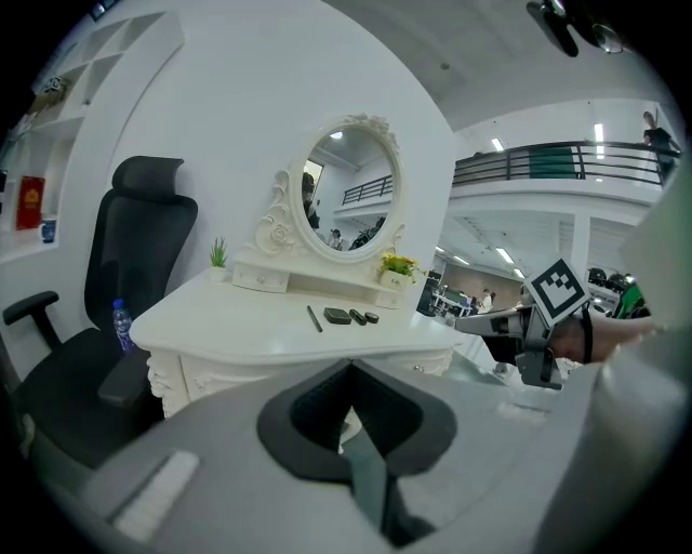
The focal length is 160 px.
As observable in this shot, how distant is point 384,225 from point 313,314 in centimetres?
58.2

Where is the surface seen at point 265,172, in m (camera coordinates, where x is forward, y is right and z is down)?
(0.552, -0.331, -0.432)

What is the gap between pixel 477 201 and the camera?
2158 millimetres

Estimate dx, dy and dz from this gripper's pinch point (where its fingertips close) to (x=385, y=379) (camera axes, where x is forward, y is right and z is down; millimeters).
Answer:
(-33, 12, -1)

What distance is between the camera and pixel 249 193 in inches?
21.74

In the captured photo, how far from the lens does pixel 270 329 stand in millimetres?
309

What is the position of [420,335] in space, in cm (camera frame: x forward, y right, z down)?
(50.7, 24.4, 19.1)

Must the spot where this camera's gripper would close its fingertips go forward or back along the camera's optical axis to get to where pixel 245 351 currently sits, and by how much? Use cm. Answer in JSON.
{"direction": "forward", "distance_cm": 11.7}

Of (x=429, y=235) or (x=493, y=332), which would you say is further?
(x=429, y=235)

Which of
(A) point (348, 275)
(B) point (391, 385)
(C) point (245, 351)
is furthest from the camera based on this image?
(A) point (348, 275)

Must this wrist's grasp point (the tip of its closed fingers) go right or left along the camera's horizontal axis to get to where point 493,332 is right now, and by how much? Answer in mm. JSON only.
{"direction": "right", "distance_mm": 190}

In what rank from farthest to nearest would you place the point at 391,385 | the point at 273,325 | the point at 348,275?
1. the point at 348,275
2. the point at 273,325
3. the point at 391,385

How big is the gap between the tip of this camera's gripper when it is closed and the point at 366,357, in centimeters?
27.6

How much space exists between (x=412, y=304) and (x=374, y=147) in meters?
0.916

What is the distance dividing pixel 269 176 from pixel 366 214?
45.9cm

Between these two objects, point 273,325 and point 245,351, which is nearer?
point 245,351

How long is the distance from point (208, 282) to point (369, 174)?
31.02 inches

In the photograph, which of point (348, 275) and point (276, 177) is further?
point (348, 275)

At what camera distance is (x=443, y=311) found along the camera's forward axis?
5.141 m

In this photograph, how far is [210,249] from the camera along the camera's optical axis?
1.776ft

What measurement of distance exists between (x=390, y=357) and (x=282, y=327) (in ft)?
0.931

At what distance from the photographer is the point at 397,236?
30.91 inches

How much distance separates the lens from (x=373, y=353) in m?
0.357

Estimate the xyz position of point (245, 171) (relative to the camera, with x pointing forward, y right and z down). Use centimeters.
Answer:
(52.1, -40.4, -43.0)

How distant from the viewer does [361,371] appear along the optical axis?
0.089 m

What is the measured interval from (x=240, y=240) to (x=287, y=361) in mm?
556

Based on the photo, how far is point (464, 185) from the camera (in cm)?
232.8
